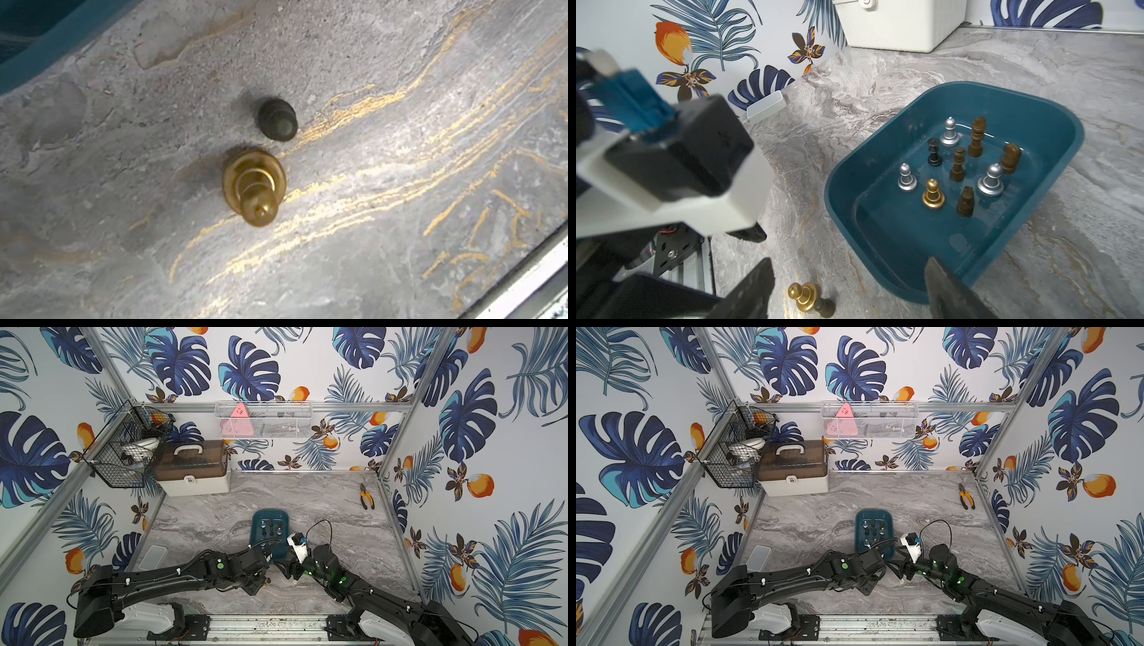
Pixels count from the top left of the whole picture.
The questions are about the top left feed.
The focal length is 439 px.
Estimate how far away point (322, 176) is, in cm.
18.0
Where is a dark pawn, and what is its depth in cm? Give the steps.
Position in the image: (275, 118)
Edge pixels: (261, 104), (295, 137)
Size in the image = √((295 - 261)² + (137 - 104)²) = 47 px
Real size ≈ 1.8 cm
Depth = focal length × real size / size in the image = 439 × 1.8 / 47 = 16.8 cm
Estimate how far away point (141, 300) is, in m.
0.178
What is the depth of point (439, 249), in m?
0.186
